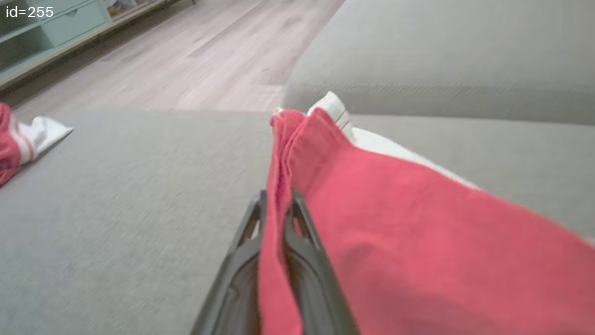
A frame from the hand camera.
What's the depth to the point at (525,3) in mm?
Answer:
526 mm
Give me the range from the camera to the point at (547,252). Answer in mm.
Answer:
159 mm
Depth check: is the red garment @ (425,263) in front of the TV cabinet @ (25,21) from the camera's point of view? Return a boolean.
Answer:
true
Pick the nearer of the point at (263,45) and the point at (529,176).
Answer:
the point at (529,176)
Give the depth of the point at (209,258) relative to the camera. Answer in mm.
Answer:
205 mm
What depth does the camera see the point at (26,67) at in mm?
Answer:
1583 mm
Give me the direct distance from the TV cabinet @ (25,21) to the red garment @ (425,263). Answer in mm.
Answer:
2366 mm
